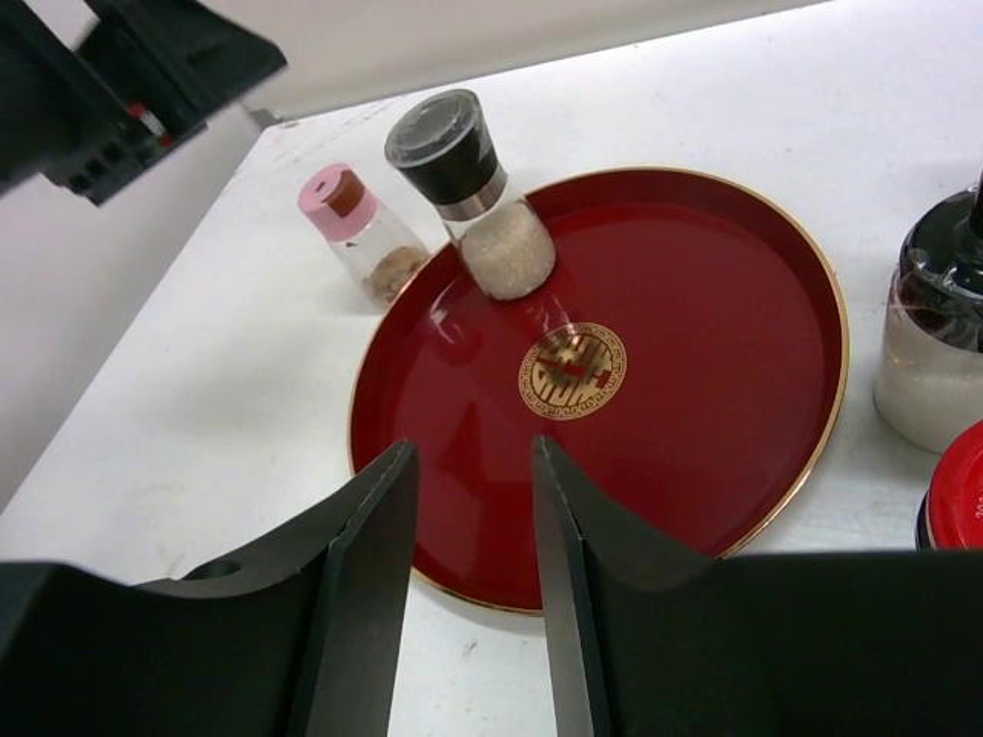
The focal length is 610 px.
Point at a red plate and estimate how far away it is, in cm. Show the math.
Pixel: (678, 352)
Edge pixels: (351, 453), (844, 309)
Size in pixels = √((844 - 351)² + (453 - 309)²) = 514 px
Physical size ≈ 29.5 cm
Distance from the camera = focal length × physical size / size in pixels = 610 × 29.5 / 514 = 35.0 cm
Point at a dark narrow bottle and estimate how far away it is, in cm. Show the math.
Pixel: (940, 284)
Edge pixels: (940, 203), (940, 340)
Size in pixels = 340 - 203 = 137 px
Physical size ≈ 4.8 cm
Distance from the camera = focal length × physical size / size in pixels = 610 × 4.8 / 137 = 21.4 cm
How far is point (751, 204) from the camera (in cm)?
36.0
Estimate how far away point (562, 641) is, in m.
0.09
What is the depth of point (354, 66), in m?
0.72
